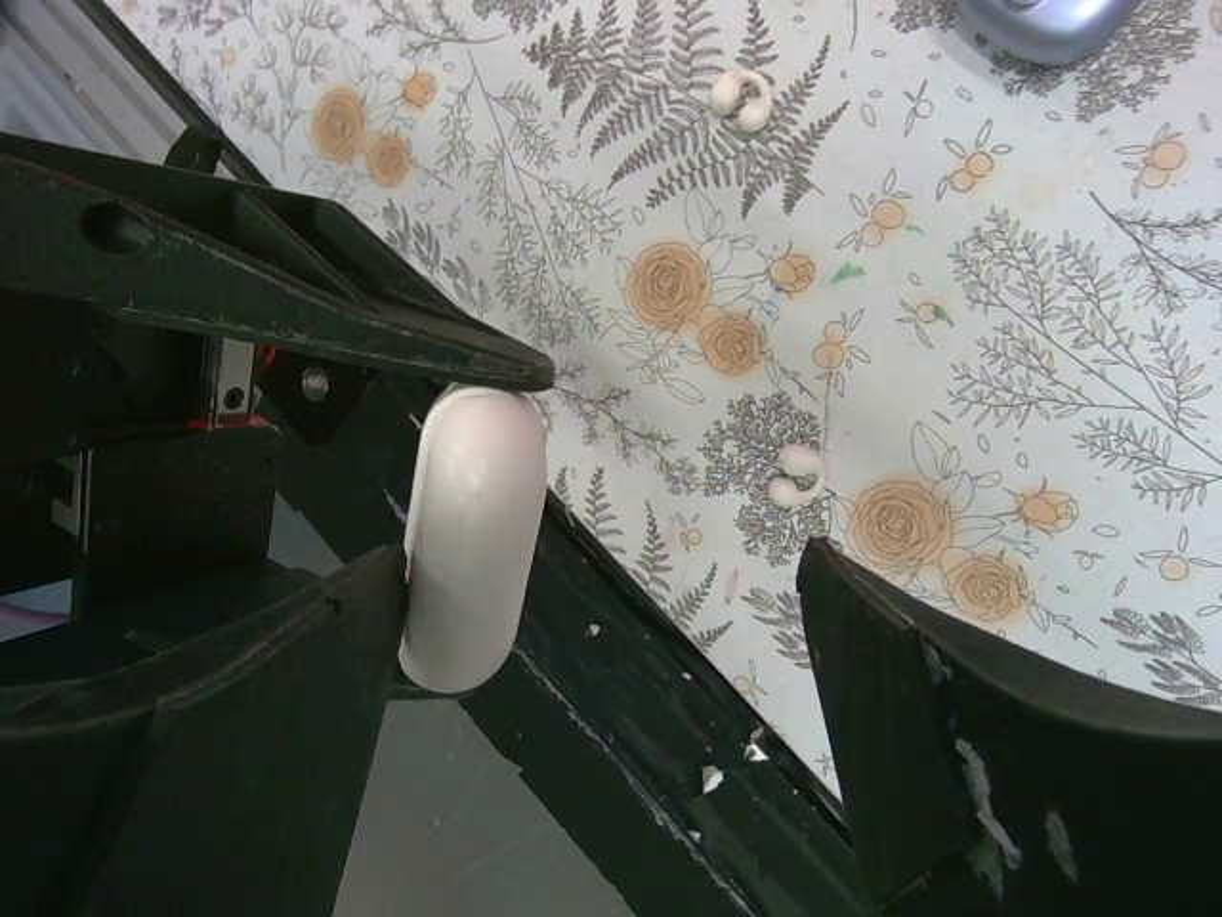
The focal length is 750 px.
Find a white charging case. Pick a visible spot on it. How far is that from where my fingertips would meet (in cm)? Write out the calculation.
Where the fingertips would meet: at (604, 563), depth ≈ 14.9 cm
White charging case: at (482, 463), depth ≈ 14.3 cm
Forward = object depth − fingertip depth = 14.3 − 14.9 = -0.6 cm
Right of the fingertips ≈ -2.3 cm
Down from the fingertips ≈ -2.0 cm
Straight-line distance = √(forward² + right² + down²) = √((-0.6)² + (-2.3)² + (-2.0)²) = 3.1 cm
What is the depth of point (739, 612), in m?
0.35
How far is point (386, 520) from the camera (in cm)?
42.7
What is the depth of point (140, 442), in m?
0.17
